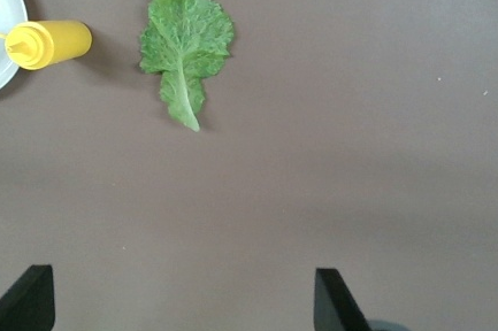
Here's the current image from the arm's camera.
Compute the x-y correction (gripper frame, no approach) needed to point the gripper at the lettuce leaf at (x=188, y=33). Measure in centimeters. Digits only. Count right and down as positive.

[-2.3, -11.7]

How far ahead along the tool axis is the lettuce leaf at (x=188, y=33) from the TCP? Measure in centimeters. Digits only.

41.4

